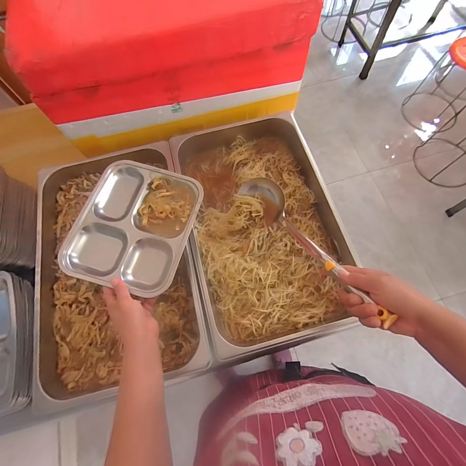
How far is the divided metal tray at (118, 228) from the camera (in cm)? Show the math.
Edges: (152, 166), (107, 287)
Physical size: about 24.5 cm
Apparent size = sqrt((152 - 107)^2 + (287 - 166)^2) = 129 px
Focal length: about 260 px
Depth = focal length * physical size / apparent size = 260 * 24.5 / 129 = 49.4 cm
